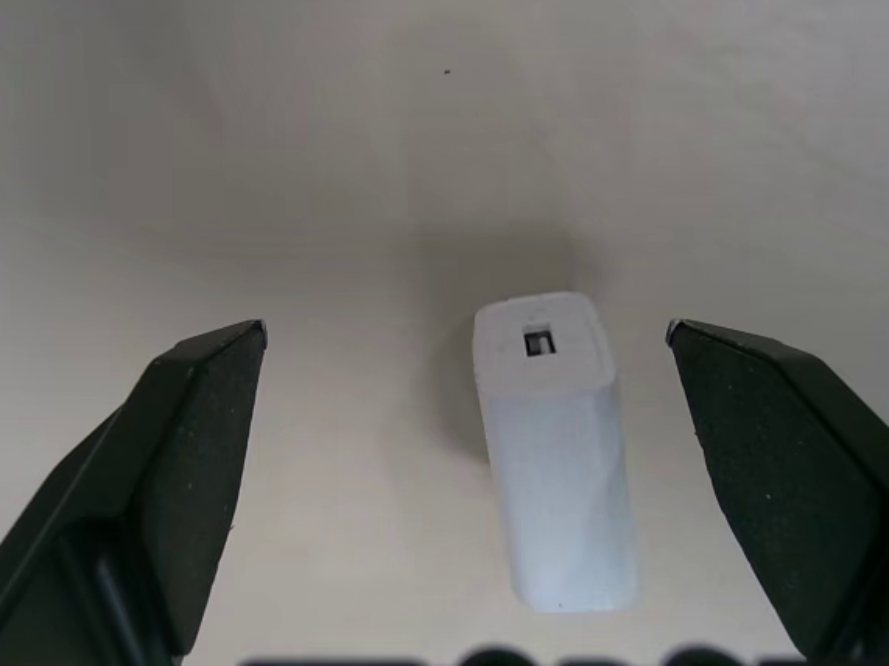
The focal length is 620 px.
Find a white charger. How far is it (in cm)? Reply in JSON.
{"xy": [553, 447], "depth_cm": 9.8}
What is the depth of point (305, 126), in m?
0.111
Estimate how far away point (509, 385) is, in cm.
9.9
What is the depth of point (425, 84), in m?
0.105
